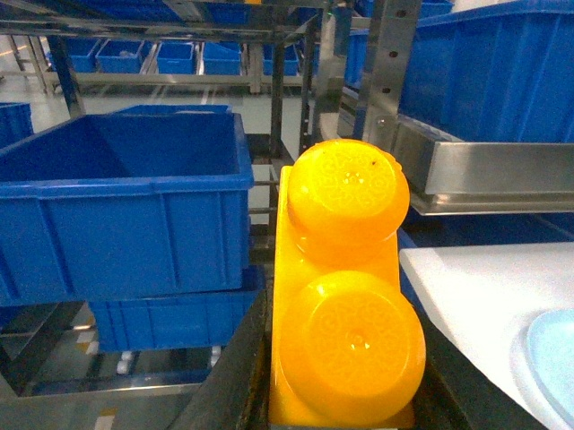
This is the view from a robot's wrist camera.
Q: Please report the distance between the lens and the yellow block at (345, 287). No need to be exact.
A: 3 inches
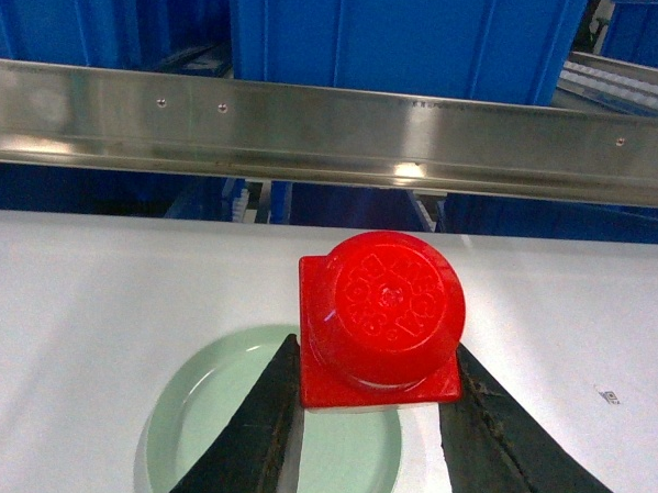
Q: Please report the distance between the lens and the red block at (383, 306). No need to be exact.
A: 3 inches
